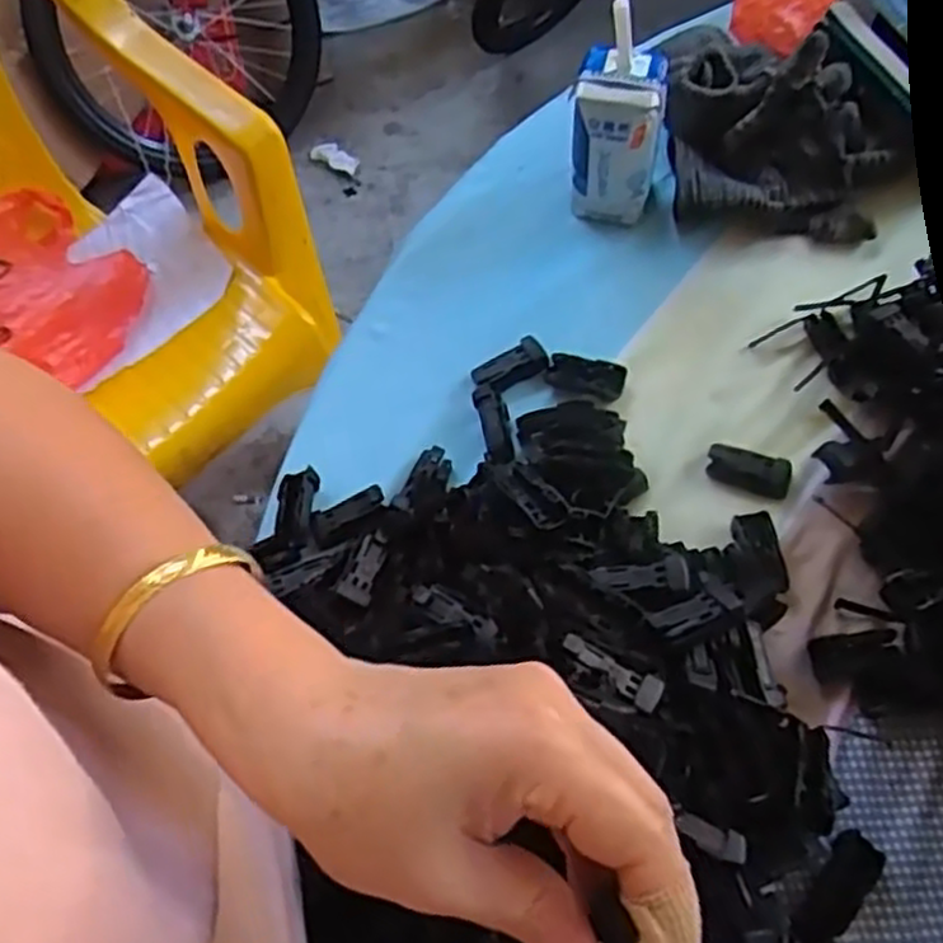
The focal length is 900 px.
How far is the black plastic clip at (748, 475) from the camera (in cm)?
51.1
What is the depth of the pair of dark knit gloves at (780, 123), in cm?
57.2
